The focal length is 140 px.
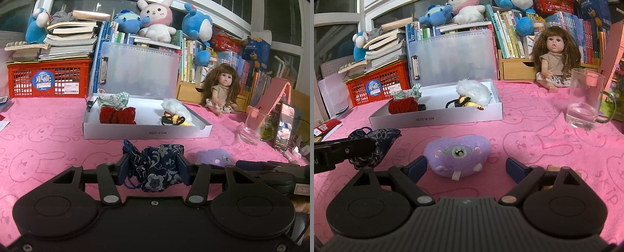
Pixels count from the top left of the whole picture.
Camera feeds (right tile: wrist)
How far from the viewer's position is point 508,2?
416 millimetres

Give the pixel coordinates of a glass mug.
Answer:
[585,100]

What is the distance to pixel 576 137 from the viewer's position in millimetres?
186

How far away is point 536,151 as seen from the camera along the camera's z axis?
18.2 cm

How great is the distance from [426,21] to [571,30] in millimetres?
644

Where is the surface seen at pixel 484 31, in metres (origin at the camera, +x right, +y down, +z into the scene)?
(0.065, -0.340, 0.455)

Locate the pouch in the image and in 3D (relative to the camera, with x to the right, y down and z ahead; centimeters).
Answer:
(378,143), at (-10.8, 2.5, 15.1)

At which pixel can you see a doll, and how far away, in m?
(554,58), 0.395 m

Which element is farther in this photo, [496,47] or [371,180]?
[496,47]

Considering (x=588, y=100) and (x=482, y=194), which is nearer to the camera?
(x=482, y=194)

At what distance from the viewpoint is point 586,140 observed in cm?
17.6

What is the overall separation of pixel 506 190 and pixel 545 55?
0.467 m

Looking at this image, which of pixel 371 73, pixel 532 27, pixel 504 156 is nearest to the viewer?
pixel 504 156

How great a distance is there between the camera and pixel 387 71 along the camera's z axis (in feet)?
1.698

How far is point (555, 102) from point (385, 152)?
0.376 meters

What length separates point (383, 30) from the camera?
461 millimetres

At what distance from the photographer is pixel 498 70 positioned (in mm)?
513

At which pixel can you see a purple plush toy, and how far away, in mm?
[458,153], 150 mm

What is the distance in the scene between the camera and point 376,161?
5.72 inches

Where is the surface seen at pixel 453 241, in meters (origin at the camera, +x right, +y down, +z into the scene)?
(-0.004, 0.037, 0.034)

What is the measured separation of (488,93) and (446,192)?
0.806 feet
